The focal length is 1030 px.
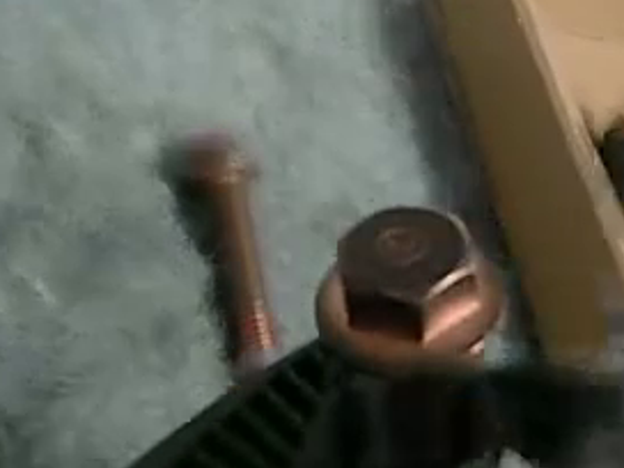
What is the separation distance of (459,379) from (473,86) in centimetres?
21.3

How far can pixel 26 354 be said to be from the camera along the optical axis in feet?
0.719

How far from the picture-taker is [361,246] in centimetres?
12.3

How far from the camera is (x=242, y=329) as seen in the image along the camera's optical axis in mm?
243

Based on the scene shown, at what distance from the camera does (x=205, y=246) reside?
254 mm

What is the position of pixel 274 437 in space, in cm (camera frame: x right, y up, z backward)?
(-0.4, -2.2, -11.3)

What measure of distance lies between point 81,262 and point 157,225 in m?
0.022

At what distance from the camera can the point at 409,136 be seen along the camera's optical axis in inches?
12.28

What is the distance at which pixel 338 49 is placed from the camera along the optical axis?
316 millimetres

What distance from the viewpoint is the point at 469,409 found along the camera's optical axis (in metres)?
0.120

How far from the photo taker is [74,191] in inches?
9.61

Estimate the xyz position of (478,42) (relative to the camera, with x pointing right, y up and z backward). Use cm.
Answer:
(5.2, 6.0, -31.9)

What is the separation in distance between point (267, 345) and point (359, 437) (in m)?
0.118

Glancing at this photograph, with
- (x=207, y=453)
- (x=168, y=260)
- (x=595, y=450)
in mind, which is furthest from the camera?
(x=168, y=260)

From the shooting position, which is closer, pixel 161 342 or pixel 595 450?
pixel 595 450

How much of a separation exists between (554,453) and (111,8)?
186 mm

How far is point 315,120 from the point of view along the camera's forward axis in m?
0.295

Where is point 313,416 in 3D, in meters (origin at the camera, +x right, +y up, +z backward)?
(0.000, -0.021, -0.118)

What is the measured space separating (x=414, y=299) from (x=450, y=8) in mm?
231

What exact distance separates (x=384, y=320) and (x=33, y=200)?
137 millimetres

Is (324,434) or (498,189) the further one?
(498,189)

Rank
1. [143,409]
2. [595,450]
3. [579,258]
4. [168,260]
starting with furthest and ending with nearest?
[579,258] → [168,260] → [143,409] → [595,450]

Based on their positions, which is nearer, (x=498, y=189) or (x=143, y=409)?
(x=143, y=409)
